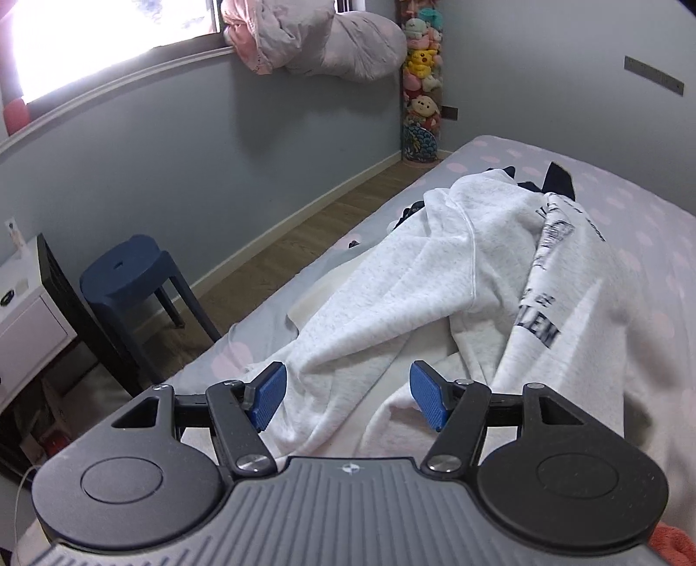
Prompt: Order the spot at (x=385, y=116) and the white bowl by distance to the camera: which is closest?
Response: Not visible.

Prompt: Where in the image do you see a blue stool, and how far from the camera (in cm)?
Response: (x=131, y=279), 65 centimetres

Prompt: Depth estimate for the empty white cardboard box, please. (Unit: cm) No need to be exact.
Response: No empty white cardboard box in this image.

